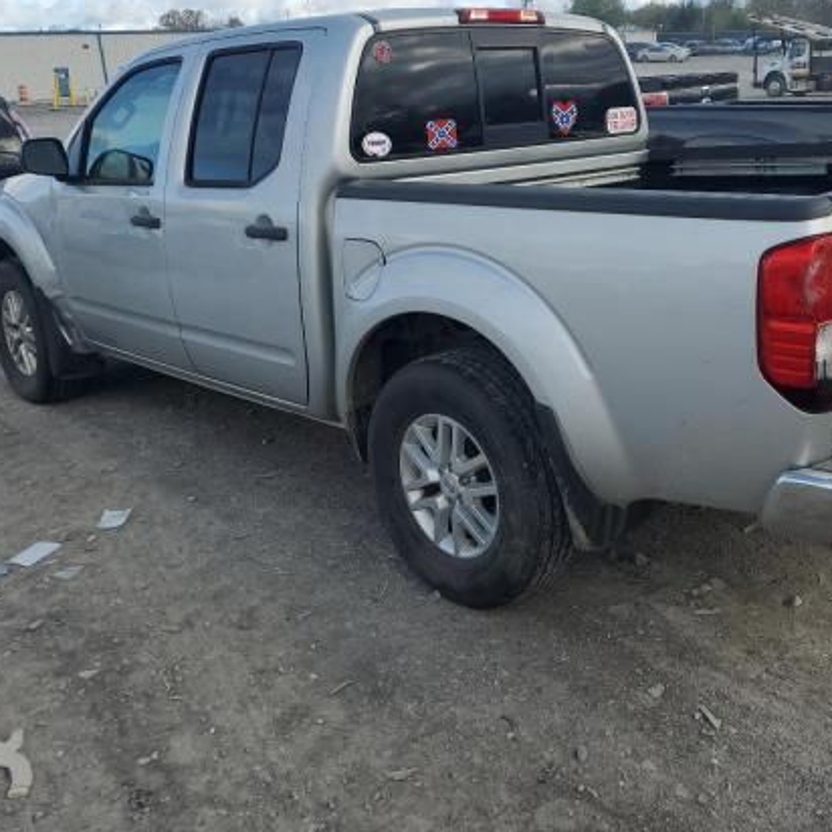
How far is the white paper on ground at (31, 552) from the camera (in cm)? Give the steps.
Edge pixels: (15, 565), (55, 542)
Physical size: about 17.8 cm
Size in pixels = sqrt((55 - 15)^2 + (565 - 542)^2) = 46 px
Focal length: about 1020 px
Depth = focal length * physical size / size in pixels = 1020 * 17.8 / 46 = 394.7 cm
